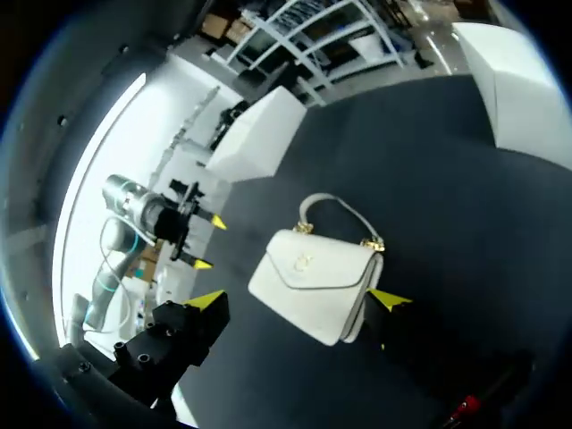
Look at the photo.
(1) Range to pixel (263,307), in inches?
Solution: 14.4in.
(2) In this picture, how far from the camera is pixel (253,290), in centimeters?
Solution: 31.8cm.
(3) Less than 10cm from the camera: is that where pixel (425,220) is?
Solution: No.
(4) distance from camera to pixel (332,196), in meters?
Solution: 0.363m.
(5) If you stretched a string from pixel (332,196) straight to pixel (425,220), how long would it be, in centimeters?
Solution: 18.5cm.
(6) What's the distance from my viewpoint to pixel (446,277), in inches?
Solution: 6.9in.
